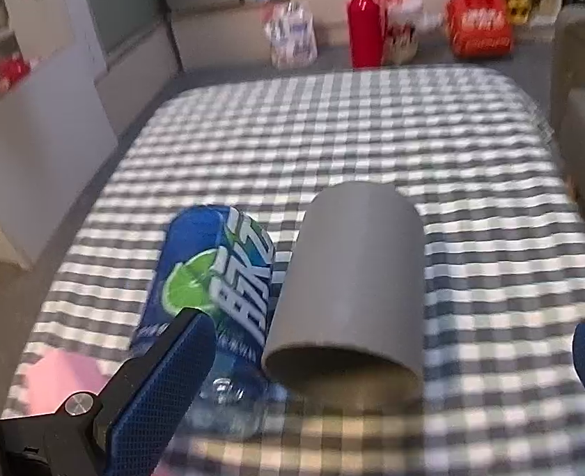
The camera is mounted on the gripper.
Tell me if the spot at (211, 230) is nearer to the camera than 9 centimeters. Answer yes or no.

no

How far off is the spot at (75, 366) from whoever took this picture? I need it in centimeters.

~20.5 centimeters

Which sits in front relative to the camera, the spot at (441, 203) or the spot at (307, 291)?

the spot at (307, 291)

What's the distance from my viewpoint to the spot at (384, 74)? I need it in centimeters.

~43.2 centimeters

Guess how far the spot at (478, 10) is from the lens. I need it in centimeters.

~134.5 centimeters

